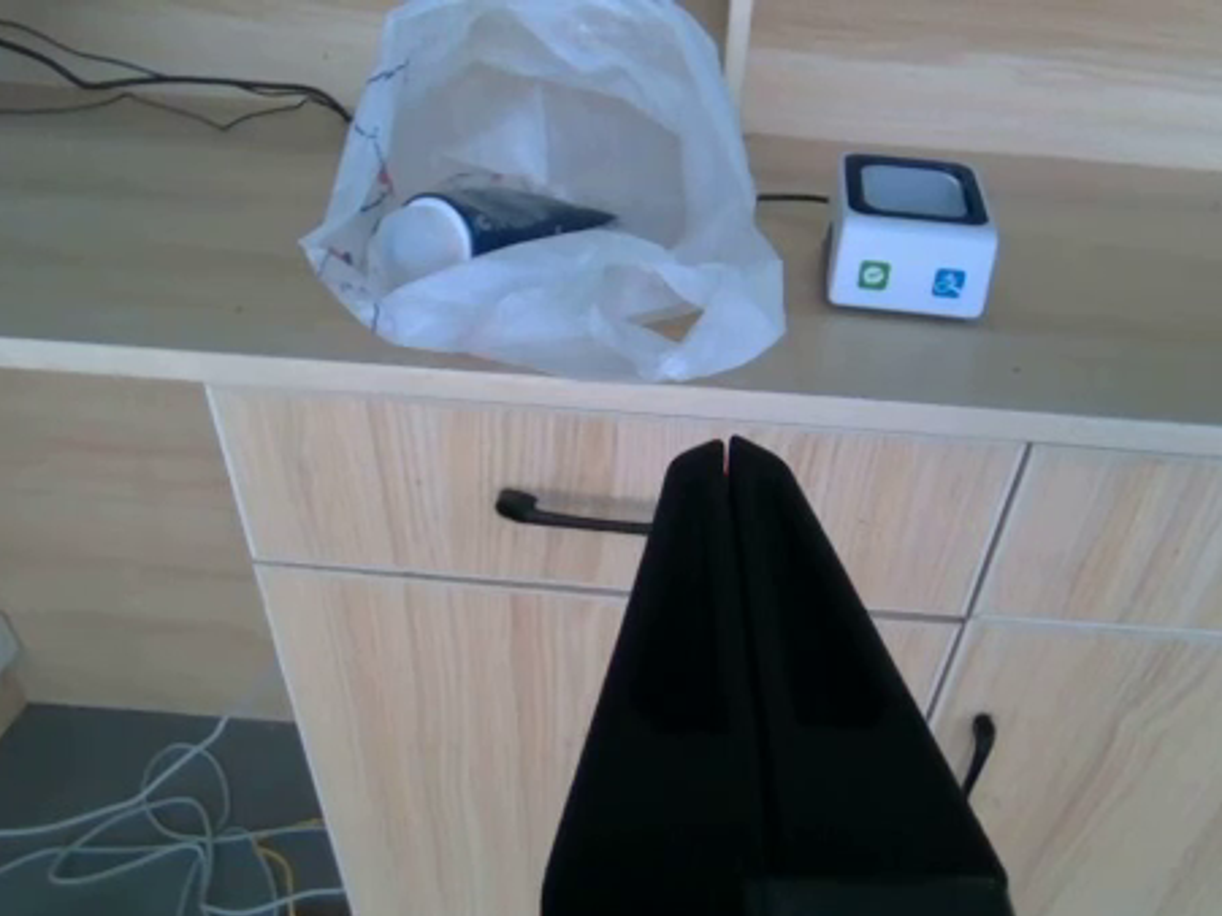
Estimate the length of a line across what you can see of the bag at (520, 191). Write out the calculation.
Real size ~ 24.1 cm
Edges: (334, 191), (754, 191)
Size in pixels = 754 - 334 = 420 px
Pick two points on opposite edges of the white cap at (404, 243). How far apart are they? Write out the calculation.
Real size ~ 5.5 cm
Edges: (370, 257), (461, 221)
Size in pixels = sqrt((461 - 370)**2 + (257 - 221)**2) = 98 px
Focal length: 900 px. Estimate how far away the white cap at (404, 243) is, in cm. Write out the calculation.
Distance = focal length * real size / size in pixels = 900 * 5.5 / 98 = 50.5 cm
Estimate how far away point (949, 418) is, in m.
0.475
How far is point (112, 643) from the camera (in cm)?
132.6
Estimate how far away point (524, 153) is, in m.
0.681
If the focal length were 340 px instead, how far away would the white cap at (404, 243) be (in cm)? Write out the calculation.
Distance = focal length * real size / size in pixels = 340 * 5.5 / 98 = 19.1 cm
